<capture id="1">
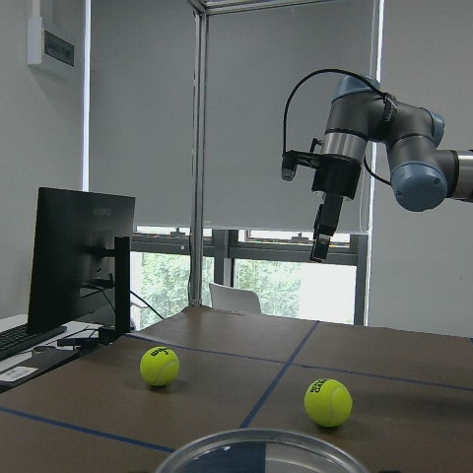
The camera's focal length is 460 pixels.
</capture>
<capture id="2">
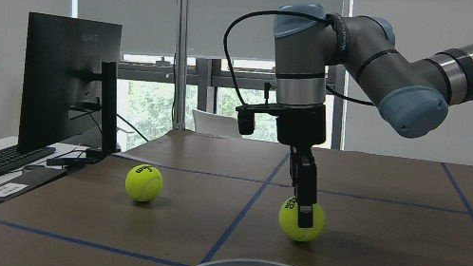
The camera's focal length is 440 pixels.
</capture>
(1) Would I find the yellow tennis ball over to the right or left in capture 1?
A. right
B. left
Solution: A
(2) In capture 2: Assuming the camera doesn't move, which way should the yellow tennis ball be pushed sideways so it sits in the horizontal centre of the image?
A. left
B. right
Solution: B
